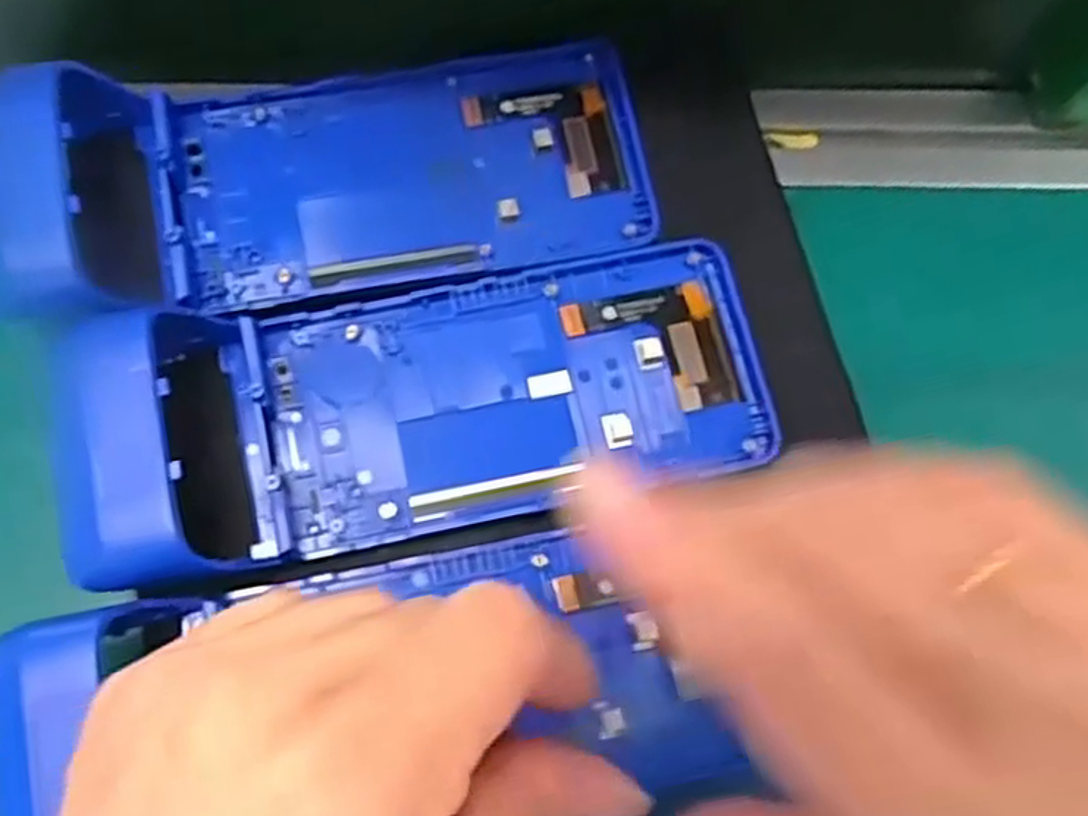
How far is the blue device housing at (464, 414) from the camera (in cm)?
30.0
